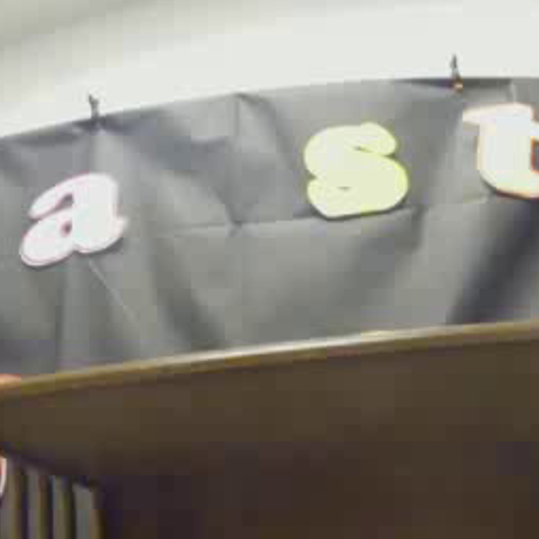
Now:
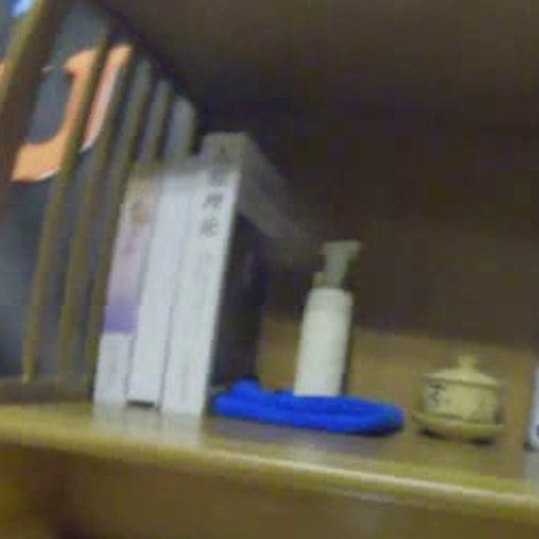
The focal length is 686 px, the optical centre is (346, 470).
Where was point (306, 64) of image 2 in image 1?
[187, 449]
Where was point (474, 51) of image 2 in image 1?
[346, 421]
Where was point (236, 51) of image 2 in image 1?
[122, 450]
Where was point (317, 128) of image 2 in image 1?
[213, 488]
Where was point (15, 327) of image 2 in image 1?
out of view
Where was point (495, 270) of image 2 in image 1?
out of view
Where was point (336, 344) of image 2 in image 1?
out of view
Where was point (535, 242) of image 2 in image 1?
out of view
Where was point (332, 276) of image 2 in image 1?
out of view
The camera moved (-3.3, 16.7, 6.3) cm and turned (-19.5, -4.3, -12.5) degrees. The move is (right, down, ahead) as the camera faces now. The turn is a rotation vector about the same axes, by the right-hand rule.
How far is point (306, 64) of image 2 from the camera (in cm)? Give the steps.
Same point in image 1: (187, 449)
Lens distortion: too large to triangulate
Estimated depth ≈ 50.7 cm
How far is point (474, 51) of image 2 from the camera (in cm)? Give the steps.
Same point in image 1: (346, 421)
Lens distortion: too large to triangulate
Estimated depth ≈ 44.8 cm
